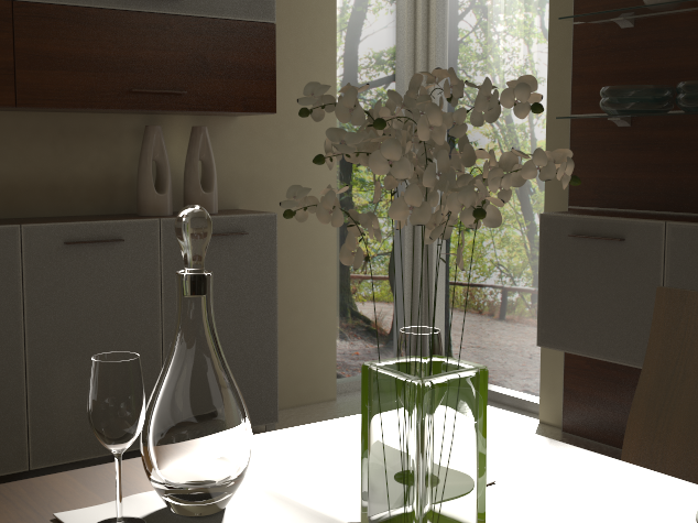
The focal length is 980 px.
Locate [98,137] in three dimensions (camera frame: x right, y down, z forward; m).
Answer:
(-1.08, -0.54, 4.20)

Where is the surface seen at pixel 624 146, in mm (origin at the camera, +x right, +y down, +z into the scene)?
(1164, -484, 4153)

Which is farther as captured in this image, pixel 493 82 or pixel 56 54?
pixel 493 82

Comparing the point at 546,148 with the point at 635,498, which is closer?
the point at 635,498

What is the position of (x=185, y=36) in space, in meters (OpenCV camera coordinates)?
(-0.68, -0.93, 4.03)

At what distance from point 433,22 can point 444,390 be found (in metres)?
4.40

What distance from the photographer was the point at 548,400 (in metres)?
4.65

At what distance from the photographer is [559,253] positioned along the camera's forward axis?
403 centimetres

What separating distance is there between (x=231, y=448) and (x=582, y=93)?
3.38m

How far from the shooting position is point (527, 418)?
4.76m

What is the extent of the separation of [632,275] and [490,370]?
150cm

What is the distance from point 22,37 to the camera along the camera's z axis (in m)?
3.63

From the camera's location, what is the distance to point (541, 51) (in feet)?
15.4

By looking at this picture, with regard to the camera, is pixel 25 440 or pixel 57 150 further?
pixel 57 150

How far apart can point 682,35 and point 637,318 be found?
45.0 inches

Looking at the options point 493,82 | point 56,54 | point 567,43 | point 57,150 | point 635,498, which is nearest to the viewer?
point 635,498

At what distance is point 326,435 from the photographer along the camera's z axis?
5.72ft

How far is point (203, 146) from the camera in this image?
14.1ft

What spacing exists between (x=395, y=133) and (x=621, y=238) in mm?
2836

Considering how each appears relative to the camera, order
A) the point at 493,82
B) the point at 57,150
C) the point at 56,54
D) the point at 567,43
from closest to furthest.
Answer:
1. the point at 56,54
2. the point at 57,150
3. the point at 567,43
4. the point at 493,82

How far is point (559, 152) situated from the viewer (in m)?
1.16

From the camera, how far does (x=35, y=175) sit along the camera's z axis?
405 centimetres

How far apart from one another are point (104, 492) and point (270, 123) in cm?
342
